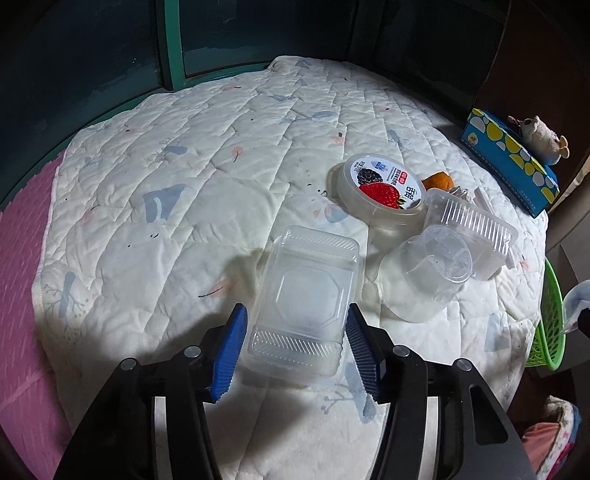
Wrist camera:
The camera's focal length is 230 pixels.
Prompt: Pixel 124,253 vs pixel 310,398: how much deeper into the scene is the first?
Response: 36 mm.

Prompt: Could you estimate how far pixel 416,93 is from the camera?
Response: 479 mm.

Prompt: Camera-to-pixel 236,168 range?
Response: 211 mm.

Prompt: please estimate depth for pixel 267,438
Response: 98 mm.

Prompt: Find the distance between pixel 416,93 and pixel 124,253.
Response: 761 mm.

